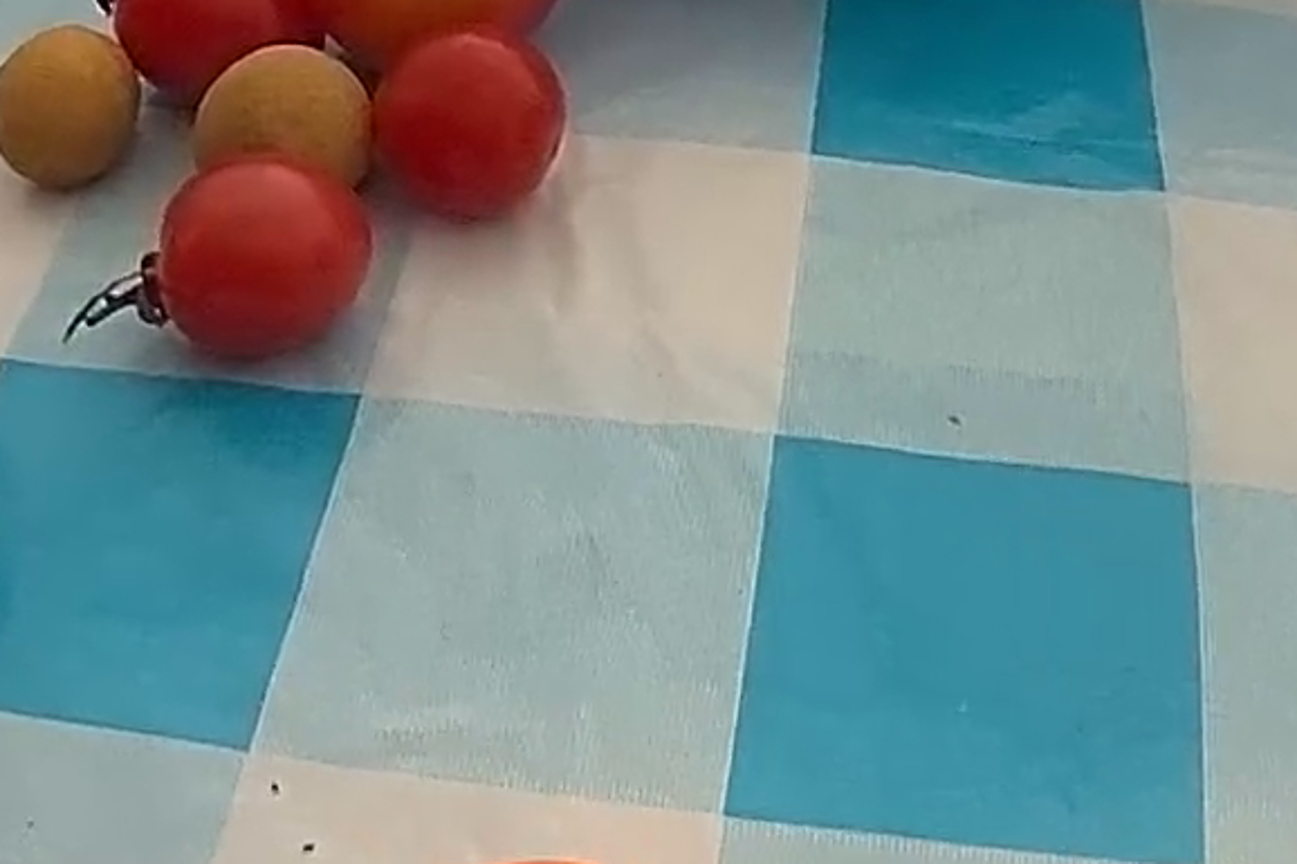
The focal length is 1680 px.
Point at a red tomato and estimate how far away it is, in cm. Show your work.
Position in the image: (463, 113)
Opposite edges: (371, 124), (564, 124)
Size in pixels = 564 − 371 = 193 px
Physical size ≈ 2.9 cm
Depth = focal length × physical size / size in pixels = 1680 × 2.9 / 193 = 25.2 cm
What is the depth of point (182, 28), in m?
0.249
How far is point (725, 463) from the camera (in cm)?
22.0
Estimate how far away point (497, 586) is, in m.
0.211
